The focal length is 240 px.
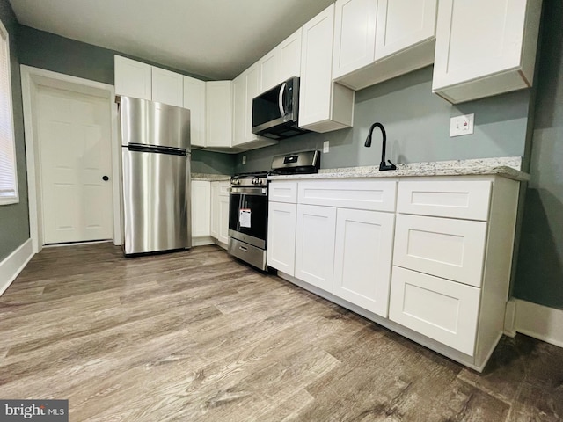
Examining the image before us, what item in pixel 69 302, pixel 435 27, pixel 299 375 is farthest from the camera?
pixel 69 302

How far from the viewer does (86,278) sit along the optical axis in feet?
6.79

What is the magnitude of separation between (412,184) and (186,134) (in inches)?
104

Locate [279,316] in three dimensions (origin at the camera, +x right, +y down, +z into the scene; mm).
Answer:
(-14, 661, 1524)

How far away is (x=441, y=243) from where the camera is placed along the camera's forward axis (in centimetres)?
113

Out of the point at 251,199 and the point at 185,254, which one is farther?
the point at 185,254

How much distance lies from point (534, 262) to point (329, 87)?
69.8 inches

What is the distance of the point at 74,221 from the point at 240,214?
2.53m

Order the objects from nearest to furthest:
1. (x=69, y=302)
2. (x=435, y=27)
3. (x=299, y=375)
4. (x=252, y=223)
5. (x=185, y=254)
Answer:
(x=299, y=375) → (x=435, y=27) → (x=69, y=302) → (x=252, y=223) → (x=185, y=254)

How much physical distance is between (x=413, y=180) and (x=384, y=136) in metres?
0.58

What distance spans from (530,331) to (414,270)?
2.87ft

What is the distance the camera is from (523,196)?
1.39m

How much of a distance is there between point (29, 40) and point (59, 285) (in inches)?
110

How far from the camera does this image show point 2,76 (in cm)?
207

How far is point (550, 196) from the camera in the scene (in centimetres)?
134

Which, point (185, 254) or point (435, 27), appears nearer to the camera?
point (435, 27)

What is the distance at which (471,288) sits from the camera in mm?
1037

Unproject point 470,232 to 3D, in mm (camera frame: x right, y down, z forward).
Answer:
(799, 91, 1035)

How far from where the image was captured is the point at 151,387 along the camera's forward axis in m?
0.95

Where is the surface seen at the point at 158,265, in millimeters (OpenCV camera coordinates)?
(-1243, 548, 2477)

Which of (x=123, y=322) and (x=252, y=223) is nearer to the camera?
(x=123, y=322)

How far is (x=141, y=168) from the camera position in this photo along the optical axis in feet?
8.91

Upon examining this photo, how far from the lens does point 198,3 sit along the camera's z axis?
7.28 feet
